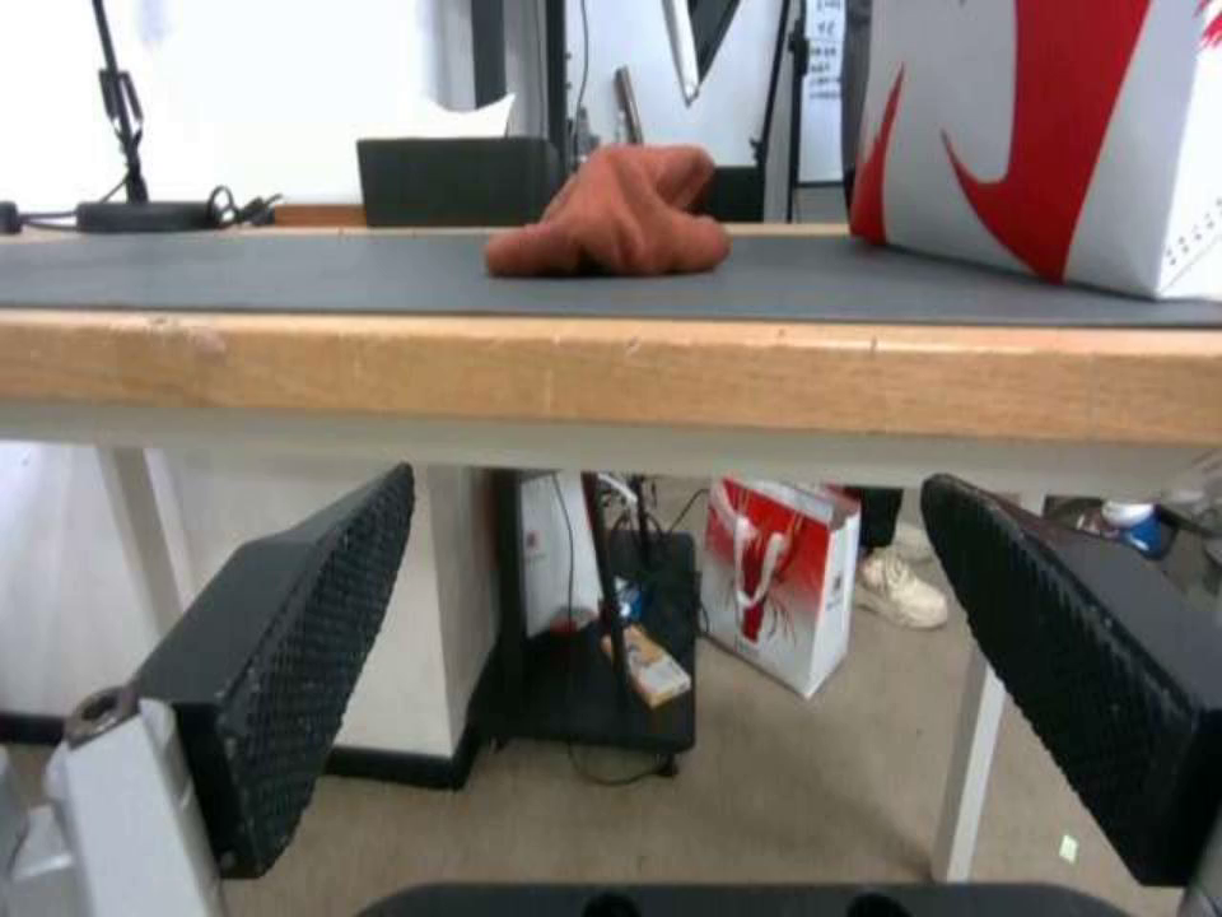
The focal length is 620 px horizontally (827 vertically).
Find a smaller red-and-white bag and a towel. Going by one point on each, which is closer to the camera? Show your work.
Smaller red-and-white bag: at (777, 573), depth ≈ 128.9 cm
Towel: at (612, 215), depth ≈ 28.8 cm
Comparison: 28.8 < 128.9
Closer: towel
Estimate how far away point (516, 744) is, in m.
1.191
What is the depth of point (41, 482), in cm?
106.7
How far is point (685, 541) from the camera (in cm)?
161.0
